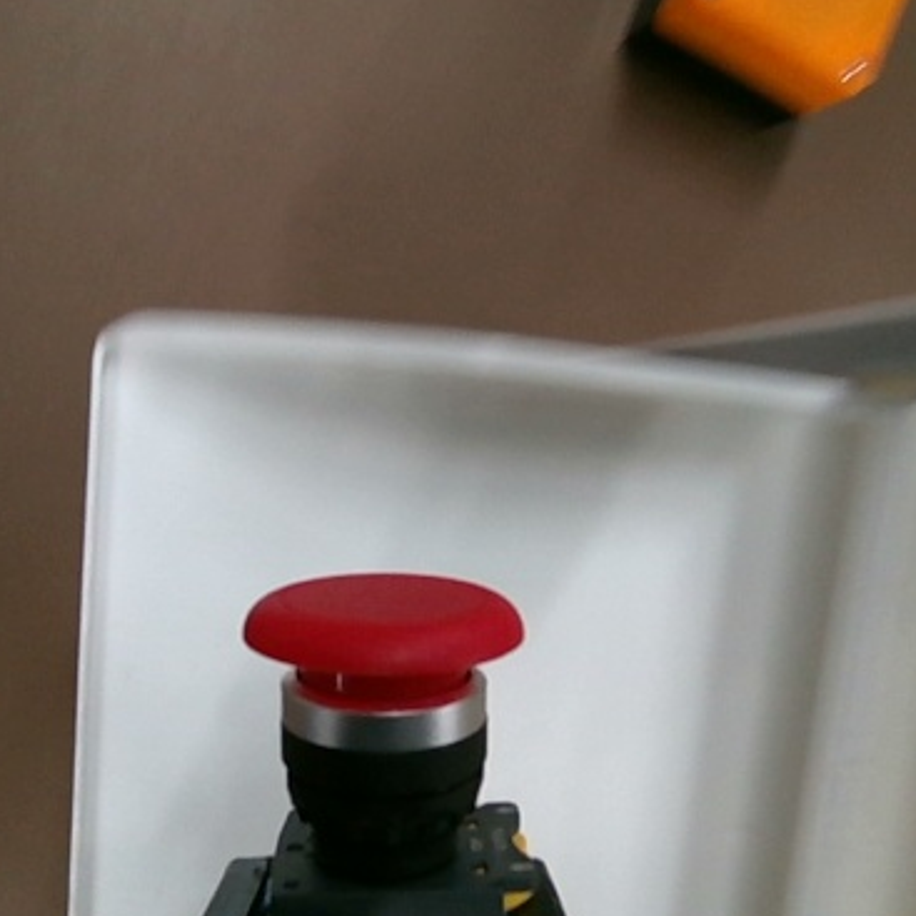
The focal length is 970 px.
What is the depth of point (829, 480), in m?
0.252
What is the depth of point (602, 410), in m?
0.234
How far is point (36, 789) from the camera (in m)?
0.379
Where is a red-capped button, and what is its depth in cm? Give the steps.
Position in the image: (373, 640)
Edges: (248, 641), (517, 641)
Size in the image = 517 - 248 = 269 px
Physical size ≈ 3.7 cm
Depth = focal length · physical size / size in the image = 970 · 3.7 / 269 = 13.3 cm
